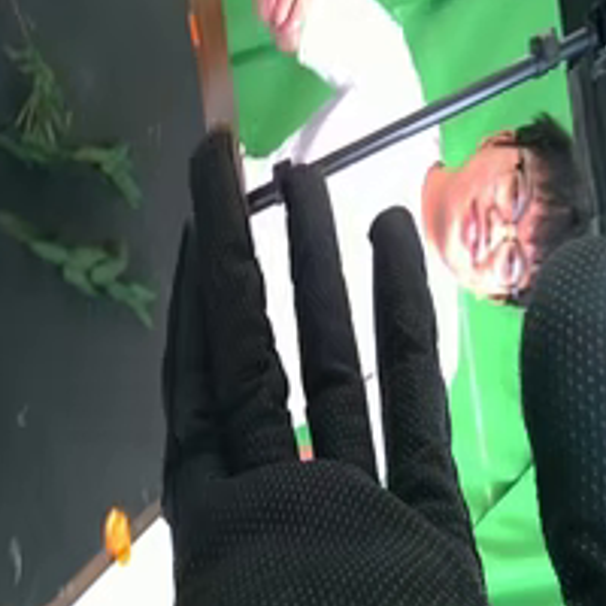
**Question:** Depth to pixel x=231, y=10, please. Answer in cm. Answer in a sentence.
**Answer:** From where the picture was taken, pixel x=231, y=10 is about 132.9 centimeters away.

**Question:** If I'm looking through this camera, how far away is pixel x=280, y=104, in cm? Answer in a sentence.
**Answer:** The estimated depth of pixel x=280, y=104 from the camera is 128.5 centimeters.

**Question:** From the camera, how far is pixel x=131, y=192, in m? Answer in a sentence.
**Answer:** Pixel x=131, y=192 is at a depth of 0.241 meters.

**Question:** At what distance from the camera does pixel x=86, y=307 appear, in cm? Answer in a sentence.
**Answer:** Measured from the camera, pixel x=86, y=307 is 19.1 centimeters away.

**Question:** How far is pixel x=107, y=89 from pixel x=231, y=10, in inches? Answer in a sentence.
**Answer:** From pixel x=107, y=89 to pixel x=231, y=10 it is 48.9 inches.

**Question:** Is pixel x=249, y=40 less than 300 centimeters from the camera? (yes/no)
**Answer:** yes

